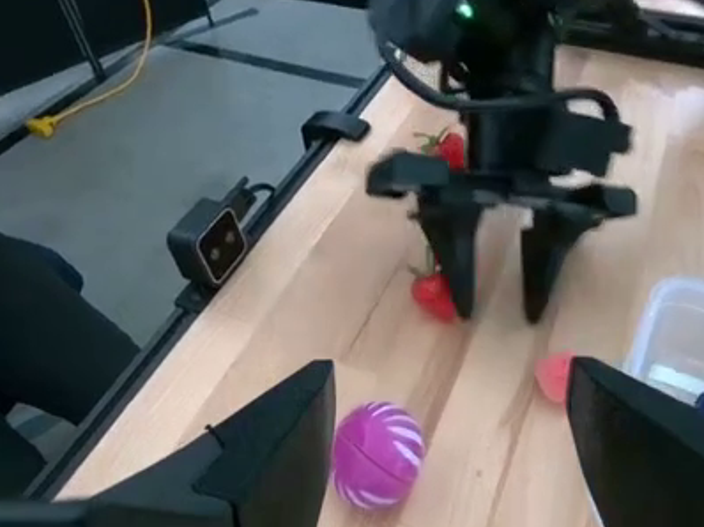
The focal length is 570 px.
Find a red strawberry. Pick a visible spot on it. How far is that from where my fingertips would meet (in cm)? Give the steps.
Where the fingertips would meet: pixel (449, 380), depth ≈ 10.9 cm
Red strawberry: pixel (430, 287), depth ≈ 38.0 cm
Ahead = object depth - fingertip depth = 38.0 - 10.9 = 27.1 cm
Right of the fingertips ≈ 1.4 cm
Down from the fingertips ≈ -1.6 cm
Total distance = √(ahead² + right² + down²) = √(27.1² + 1.4² + (-1.6)²) = 27.2 cm
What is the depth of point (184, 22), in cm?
245.5
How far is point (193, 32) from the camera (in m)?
2.432
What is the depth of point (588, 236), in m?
0.441
